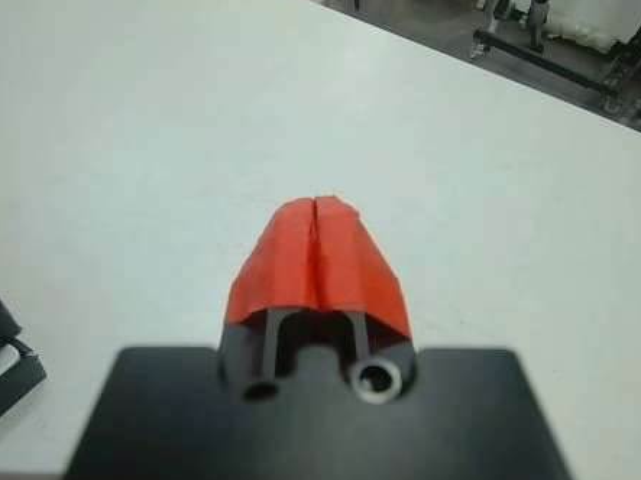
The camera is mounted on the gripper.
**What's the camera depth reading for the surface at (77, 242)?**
23.9 cm

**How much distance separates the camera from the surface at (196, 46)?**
43.8 cm

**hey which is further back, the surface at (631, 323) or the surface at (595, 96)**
The surface at (595, 96)

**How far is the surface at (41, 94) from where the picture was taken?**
33.2 cm

